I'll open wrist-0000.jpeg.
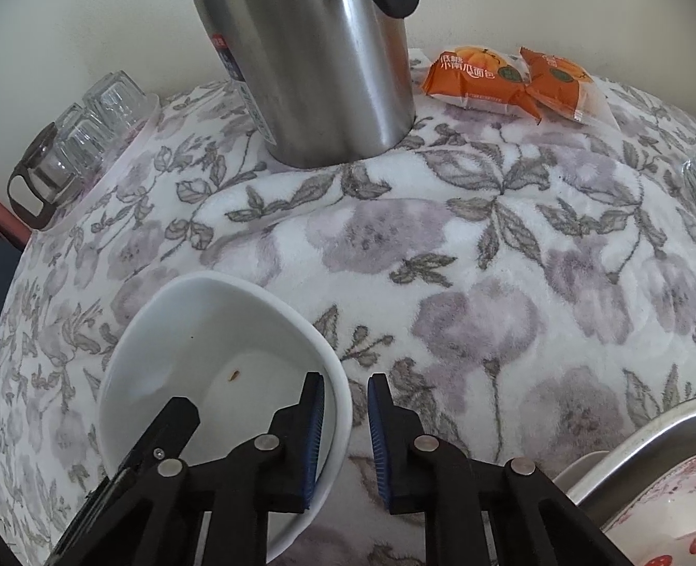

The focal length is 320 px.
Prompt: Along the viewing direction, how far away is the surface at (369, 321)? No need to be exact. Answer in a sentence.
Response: It's 16 cm away.

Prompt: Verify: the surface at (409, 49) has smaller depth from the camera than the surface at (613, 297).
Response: No.

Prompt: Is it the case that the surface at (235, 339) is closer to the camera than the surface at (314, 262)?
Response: Yes.

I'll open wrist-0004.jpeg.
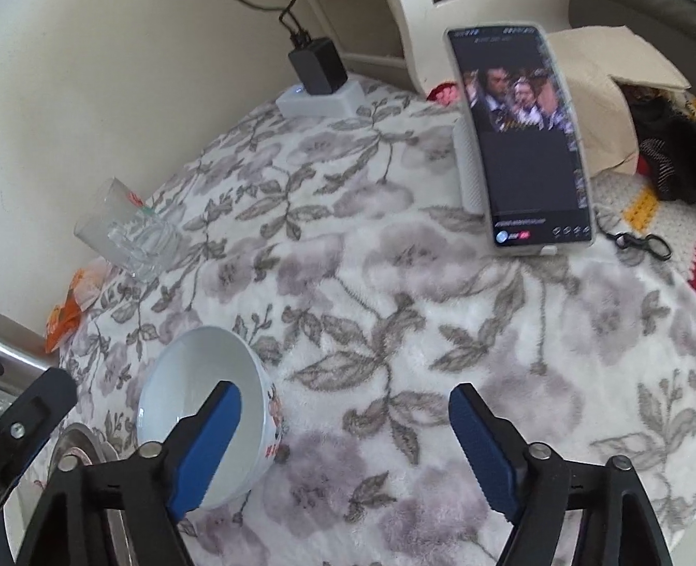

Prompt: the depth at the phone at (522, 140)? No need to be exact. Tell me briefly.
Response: About 16 cm.

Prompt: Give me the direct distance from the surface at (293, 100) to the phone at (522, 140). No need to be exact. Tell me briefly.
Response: About 30 cm.

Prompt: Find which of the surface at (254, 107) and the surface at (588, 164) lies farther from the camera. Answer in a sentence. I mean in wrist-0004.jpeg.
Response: It's the surface at (254, 107).

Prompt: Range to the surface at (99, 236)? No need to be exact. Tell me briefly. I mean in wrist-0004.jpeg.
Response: Somewhere near 26 cm.

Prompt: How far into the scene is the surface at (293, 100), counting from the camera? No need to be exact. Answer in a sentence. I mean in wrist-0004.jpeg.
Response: It's 36 cm away.

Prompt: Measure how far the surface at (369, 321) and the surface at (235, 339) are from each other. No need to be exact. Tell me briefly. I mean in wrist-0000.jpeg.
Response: About 7 cm.

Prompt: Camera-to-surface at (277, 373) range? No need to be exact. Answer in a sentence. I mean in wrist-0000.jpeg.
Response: The depth is 16 cm.

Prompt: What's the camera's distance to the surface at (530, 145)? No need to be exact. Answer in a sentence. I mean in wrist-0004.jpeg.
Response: It's about 16 cm away.

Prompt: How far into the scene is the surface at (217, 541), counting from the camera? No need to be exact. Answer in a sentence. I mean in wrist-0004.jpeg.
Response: It's 16 cm away.

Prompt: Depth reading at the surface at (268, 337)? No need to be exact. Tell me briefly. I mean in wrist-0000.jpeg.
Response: Approximately 15 cm.

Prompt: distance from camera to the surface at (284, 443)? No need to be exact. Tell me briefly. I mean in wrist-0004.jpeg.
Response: 18 cm or so.

